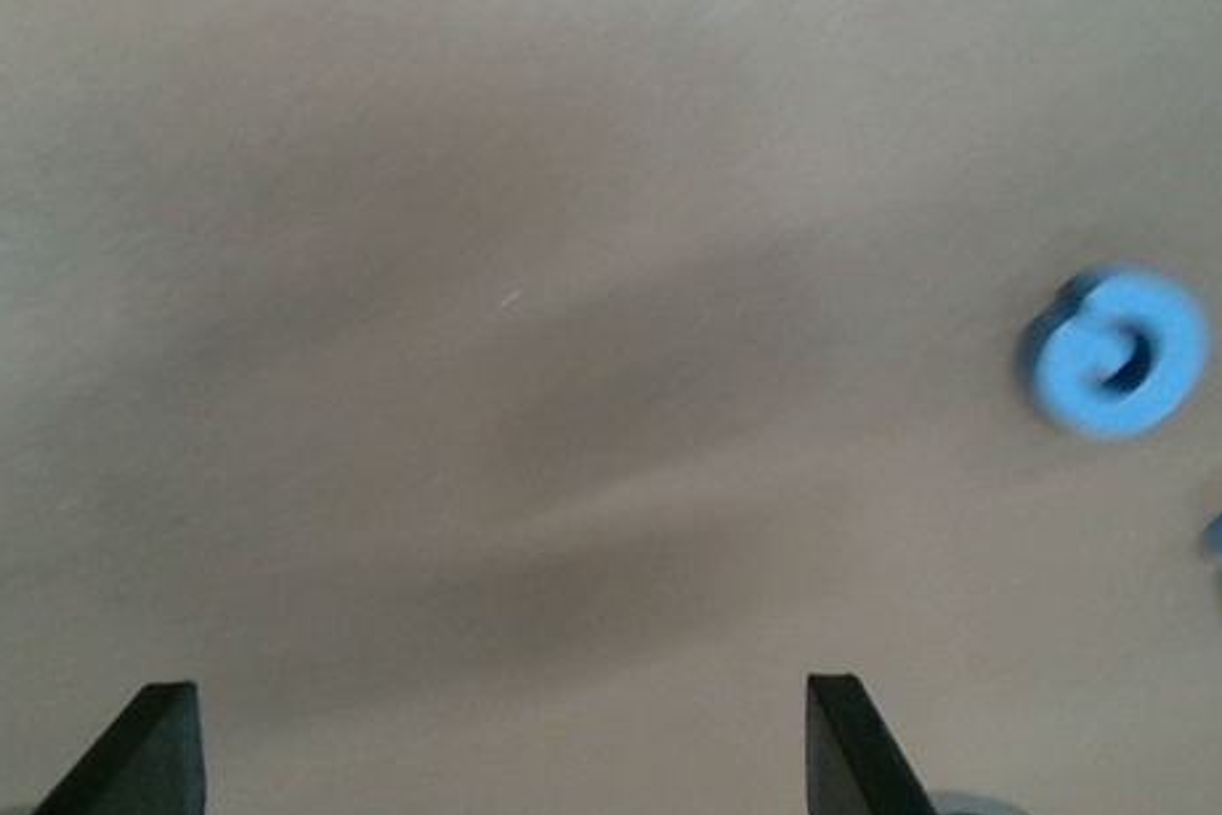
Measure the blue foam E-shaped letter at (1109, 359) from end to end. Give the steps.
Actual span ~ 3.4 cm
Edges: (1057, 421), (1175, 284)
Span in pixels = sqrt((1175 - 1057)**2 + (421 - 284)**2) = 181 px
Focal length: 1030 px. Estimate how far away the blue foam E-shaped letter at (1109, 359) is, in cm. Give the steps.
Distance from the camera = focal length * actual span / span in pixels = 1030 * 3.4 / 181 = 19.3 cm
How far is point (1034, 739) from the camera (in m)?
0.231
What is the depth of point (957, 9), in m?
0.188
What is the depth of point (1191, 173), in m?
0.197
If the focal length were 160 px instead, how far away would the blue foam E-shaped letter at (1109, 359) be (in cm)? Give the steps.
Distance from the camera = focal length * actual span / span in pixels = 160 * 3.4 / 181 = 3.0 cm
